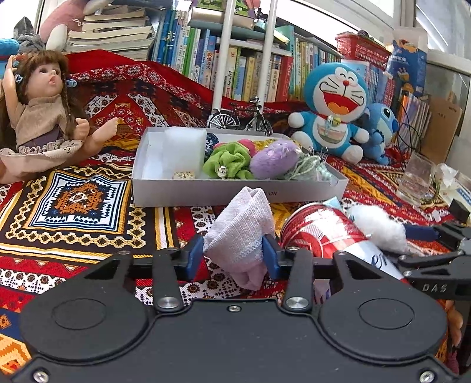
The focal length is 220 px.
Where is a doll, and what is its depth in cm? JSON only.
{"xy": [56, 128], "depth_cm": 23.5}
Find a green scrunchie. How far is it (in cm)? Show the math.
Location: (232, 156)
Edge pixels: (207, 159), (250, 161)
Size in pixels = sqrt((250 - 207)**2 + (161 - 159)**2) = 43 px
Physical size ~ 5.6 cm
Distance = focal length * physical size / size in pixels = 220 * 5.6 / 43 = 28.7 cm
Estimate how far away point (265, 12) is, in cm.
47.4
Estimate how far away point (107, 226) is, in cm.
18.8
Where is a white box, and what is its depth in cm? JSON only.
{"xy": [151, 190], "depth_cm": 21.8}
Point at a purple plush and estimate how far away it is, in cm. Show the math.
Location: (273, 161)
Edge pixels: (253, 175), (297, 146)
Size in pixels = sqrt((297 - 253)**2 + (175 - 146)**2) = 53 px
Physical size ~ 6.6 cm
Distance = focal length * physical size / size in pixels = 220 * 6.6 / 53 = 27.4 cm
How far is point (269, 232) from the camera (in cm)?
15.3
